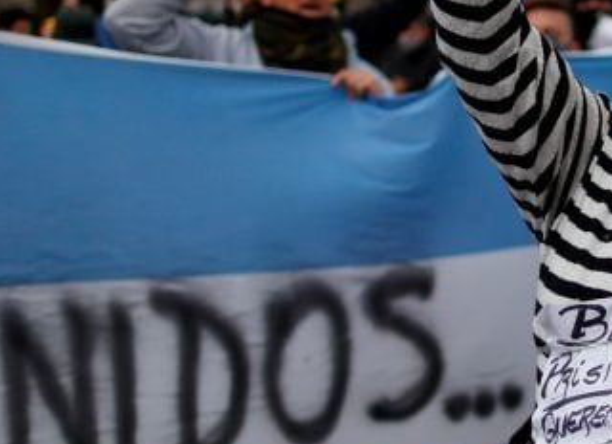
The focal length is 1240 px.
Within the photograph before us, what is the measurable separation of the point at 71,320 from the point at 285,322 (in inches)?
21.2

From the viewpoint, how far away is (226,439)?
3.19 metres

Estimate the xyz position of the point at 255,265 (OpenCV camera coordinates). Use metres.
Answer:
(-0.13, 0.11, 3.21)

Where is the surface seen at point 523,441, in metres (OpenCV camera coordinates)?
(0.34, 0.34, 1.94)

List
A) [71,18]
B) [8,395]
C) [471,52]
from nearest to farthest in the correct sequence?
[471,52]
[8,395]
[71,18]

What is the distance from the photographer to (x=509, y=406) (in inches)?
140

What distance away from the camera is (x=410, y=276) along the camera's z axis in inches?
134

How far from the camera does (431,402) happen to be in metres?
3.45

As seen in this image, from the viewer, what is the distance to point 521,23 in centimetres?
176

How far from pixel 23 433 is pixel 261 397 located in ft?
1.89

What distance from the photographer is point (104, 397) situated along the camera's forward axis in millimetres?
3093

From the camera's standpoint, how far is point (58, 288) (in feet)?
9.95

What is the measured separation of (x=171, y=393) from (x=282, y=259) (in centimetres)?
43

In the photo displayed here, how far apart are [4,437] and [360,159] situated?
1.12m

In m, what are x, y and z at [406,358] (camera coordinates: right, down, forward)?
(0.27, 0.37, 3.40)

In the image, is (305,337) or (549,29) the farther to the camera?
(549,29)

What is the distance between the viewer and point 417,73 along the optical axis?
6.72 m

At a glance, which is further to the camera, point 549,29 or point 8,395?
point 549,29

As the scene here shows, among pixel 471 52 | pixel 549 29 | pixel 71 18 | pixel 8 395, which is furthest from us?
pixel 71 18

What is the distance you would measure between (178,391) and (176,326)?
0.16 m

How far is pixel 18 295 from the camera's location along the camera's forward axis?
2.99 m

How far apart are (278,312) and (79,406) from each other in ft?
1.75
